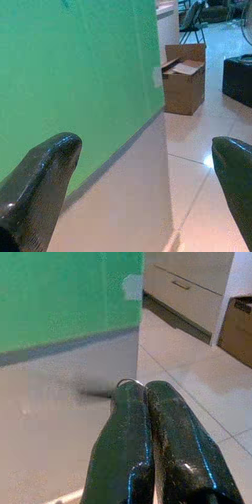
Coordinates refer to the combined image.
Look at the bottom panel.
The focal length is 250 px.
In this image, the depth of the point at column 137, row 402 is roughly 78mm.
Measured from the camera, the point at column 117, row 265 is 414mm away.
A straight line from the point at column 137, row 402 to the point at column 117, row 265 would be 389mm long.
